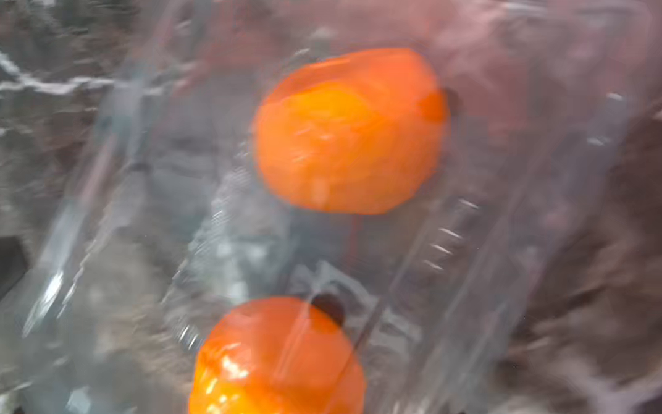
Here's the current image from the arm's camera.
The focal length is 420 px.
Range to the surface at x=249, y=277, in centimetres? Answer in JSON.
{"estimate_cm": 18.1}
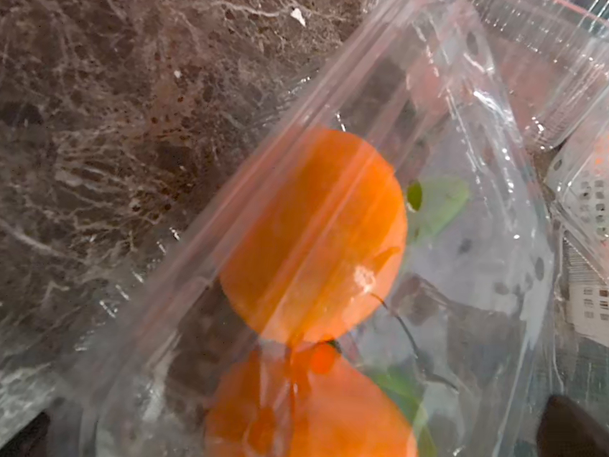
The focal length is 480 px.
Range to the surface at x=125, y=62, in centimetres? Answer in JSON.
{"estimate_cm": 14.3}
